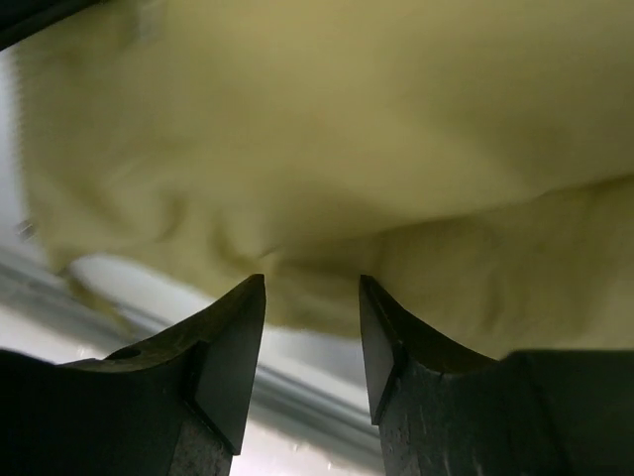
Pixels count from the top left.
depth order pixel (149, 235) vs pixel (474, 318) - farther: pixel (149, 235)
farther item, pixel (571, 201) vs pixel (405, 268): pixel (405, 268)
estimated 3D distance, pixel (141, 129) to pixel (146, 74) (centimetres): 1.9
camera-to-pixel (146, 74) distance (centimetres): 13.1
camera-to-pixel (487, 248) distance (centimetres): 13.2
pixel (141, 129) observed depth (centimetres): 14.0
